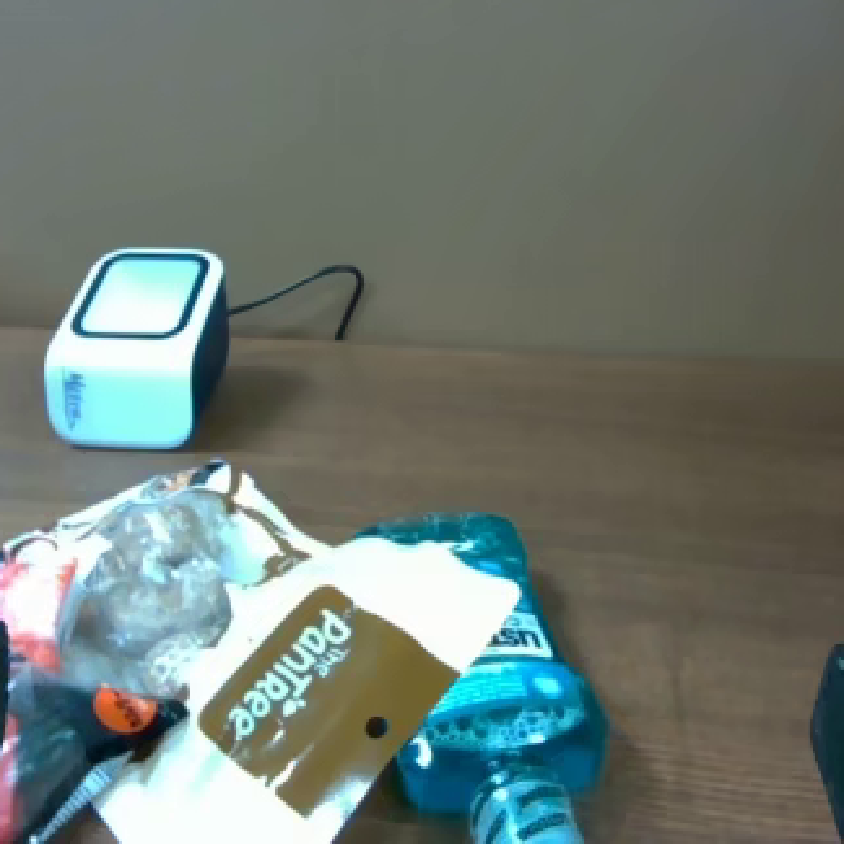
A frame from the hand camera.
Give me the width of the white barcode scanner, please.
10.6 cm
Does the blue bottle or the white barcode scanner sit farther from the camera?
the white barcode scanner
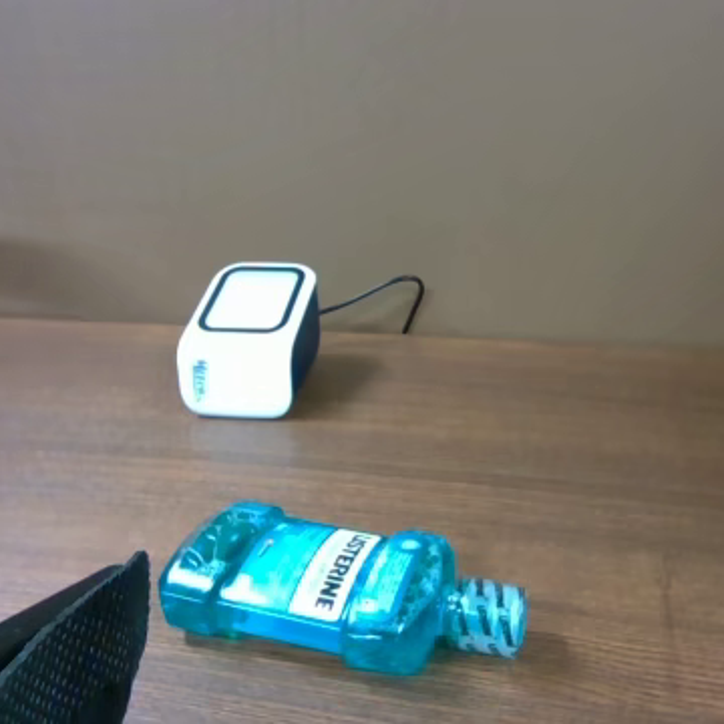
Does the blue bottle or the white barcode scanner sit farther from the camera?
the white barcode scanner
